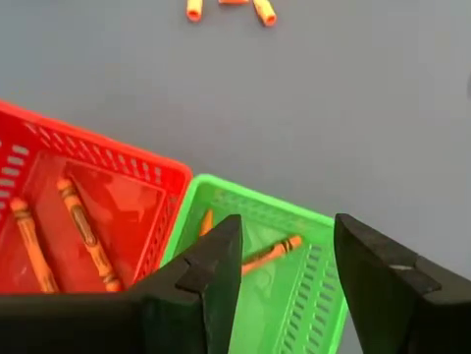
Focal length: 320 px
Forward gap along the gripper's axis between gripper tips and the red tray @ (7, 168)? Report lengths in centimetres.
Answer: 7.9 cm.
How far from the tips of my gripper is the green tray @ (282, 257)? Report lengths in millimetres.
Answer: 137 mm.
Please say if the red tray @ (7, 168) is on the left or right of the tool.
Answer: Left.
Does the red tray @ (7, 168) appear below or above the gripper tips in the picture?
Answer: Above.
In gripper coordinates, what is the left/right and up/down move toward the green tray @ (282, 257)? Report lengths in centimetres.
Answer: Right 0.5 cm / down 8.6 cm.
